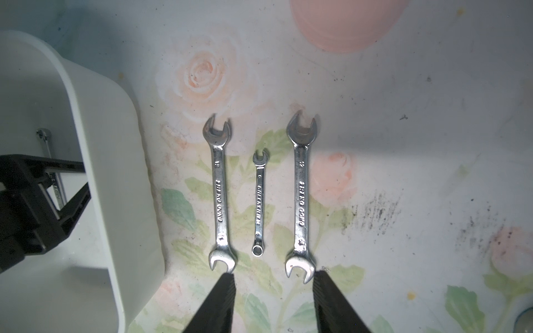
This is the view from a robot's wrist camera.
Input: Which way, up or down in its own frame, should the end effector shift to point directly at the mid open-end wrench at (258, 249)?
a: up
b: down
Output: b
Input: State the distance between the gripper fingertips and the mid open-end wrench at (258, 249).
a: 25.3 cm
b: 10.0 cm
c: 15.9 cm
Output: b
